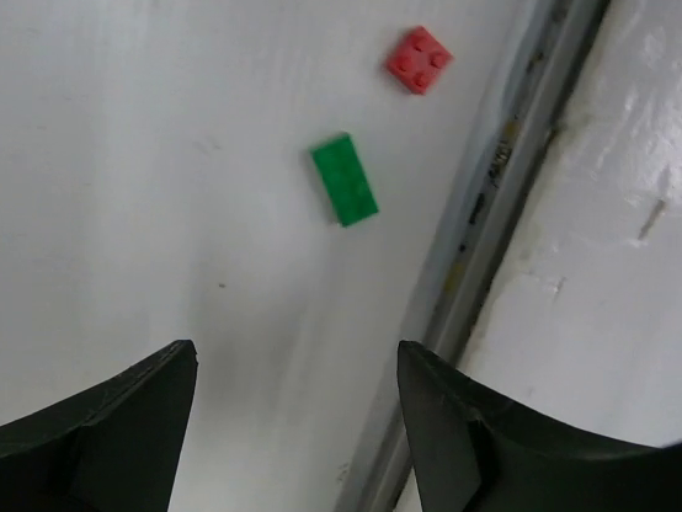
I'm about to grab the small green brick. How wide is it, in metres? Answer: 0.015
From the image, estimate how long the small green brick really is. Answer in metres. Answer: 0.031
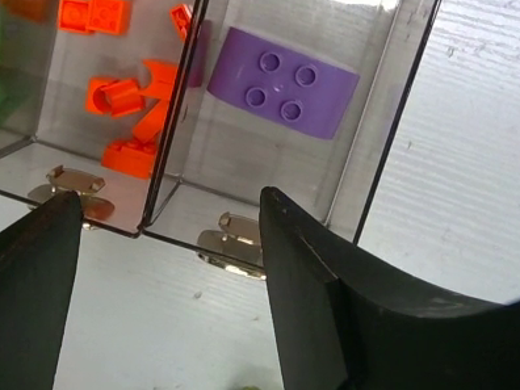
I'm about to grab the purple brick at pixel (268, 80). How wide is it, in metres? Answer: 0.031
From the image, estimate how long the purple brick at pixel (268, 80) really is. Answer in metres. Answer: 0.060
